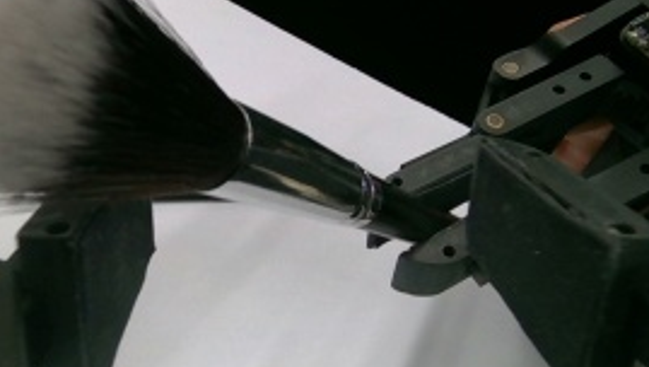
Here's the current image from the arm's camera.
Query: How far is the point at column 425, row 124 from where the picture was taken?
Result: about 470mm
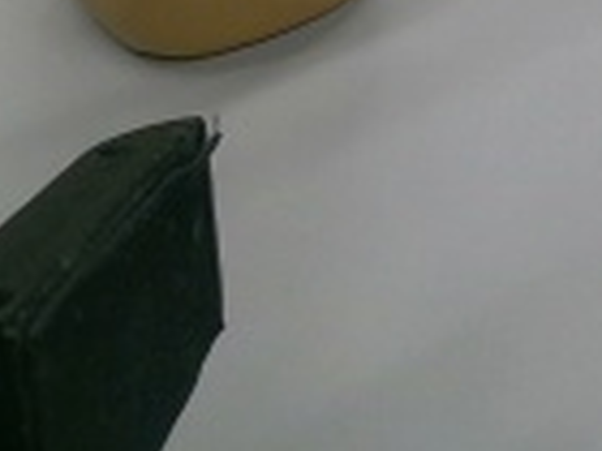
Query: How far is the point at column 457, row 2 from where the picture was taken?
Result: about 253mm
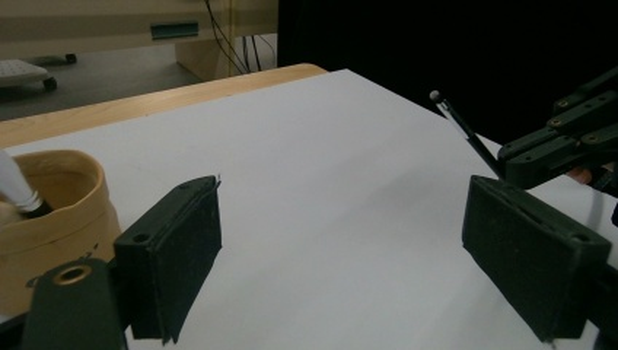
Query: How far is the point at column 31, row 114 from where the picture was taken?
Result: about 1345mm
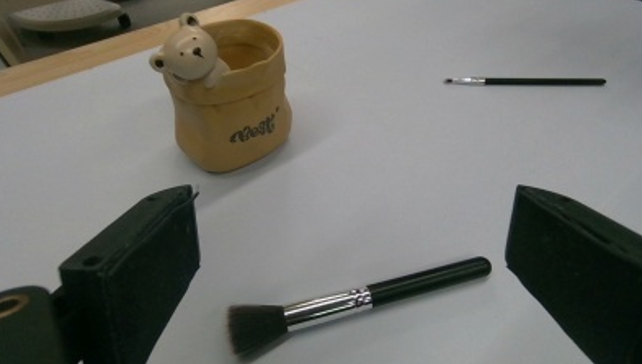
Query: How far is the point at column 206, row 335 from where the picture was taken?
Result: about 183mm
